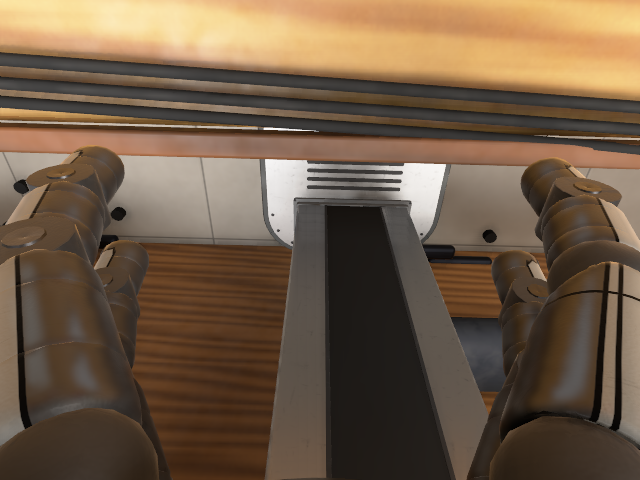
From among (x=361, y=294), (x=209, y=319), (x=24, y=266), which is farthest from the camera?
(x=209, y=319)

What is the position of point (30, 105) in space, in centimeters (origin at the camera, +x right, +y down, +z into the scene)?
(-24.4, -11.4, 31.7)

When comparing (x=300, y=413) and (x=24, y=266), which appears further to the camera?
(x=300, y=413)

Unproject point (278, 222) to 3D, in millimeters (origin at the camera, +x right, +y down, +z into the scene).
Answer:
(-109, -46, 981)

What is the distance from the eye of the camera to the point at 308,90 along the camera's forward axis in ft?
1.041

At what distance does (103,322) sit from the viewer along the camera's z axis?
6.1 centimetres

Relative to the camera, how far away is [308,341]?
56.6 centimetres

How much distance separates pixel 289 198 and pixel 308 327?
0.432 metres

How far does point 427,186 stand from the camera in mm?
921

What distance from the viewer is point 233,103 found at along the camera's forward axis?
306 millimetres

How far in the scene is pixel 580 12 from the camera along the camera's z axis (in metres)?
0.285

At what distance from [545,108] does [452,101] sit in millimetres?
81

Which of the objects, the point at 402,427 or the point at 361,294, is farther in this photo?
the point at 361,294

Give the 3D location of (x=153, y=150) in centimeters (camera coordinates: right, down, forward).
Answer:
(-14.9, -8.0, 33.5)

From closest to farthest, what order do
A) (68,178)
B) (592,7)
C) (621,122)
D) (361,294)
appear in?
(68,178)
(592,7)
(621,122)
(361,294)

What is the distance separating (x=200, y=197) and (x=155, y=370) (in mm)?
563

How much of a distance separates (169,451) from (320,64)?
75.0cm

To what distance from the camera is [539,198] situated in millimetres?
112

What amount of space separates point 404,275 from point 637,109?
0.445 m

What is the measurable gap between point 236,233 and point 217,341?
1.463ft

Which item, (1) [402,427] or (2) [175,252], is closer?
(1) [402,427]

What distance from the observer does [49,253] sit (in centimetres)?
6.9

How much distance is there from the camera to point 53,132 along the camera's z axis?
12.87 inches
